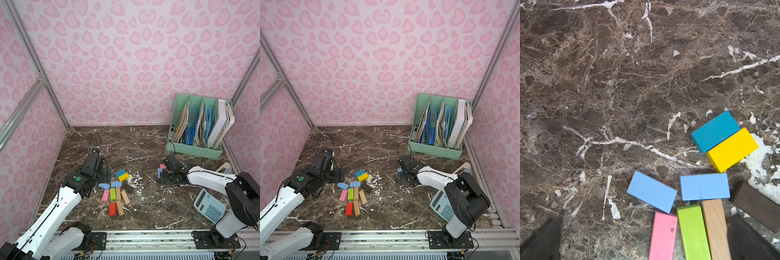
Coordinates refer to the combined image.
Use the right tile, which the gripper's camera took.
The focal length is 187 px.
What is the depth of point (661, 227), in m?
0.234
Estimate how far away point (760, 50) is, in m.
0.288
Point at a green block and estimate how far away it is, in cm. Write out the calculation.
Location: (693, 234)
Edges: (682, 237), (706, 233)
Size in pixels = sqrt((706 - 682)^2 + (237 - 233)^2) = 24 px
Actual size ≈ 3.0 cm
Distance from the camera = focal length * actual size / size in pixels = 187 * 3.0 / 24 = 23.4 cm
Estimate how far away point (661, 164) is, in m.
0.264
